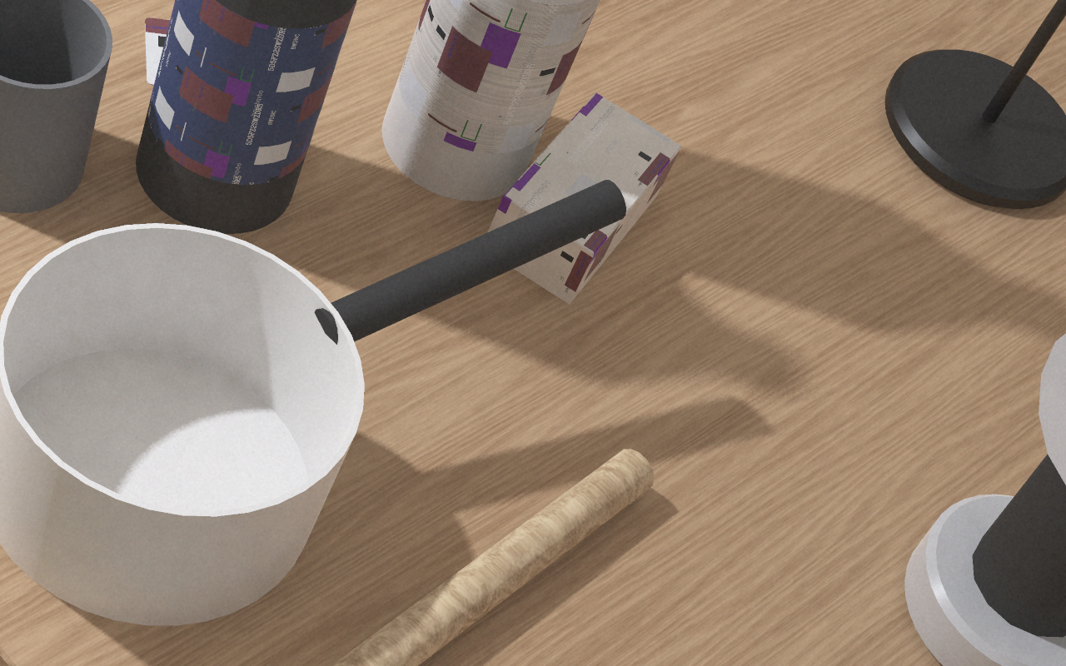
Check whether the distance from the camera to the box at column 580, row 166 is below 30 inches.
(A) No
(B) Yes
A
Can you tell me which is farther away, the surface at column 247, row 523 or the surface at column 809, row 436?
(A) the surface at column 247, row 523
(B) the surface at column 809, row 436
B
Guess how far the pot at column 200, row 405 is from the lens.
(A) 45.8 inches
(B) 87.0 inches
A
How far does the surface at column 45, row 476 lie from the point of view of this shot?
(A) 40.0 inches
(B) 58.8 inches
A
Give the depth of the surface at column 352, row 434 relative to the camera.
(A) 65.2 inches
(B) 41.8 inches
B
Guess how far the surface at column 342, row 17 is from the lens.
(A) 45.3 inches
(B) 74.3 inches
A
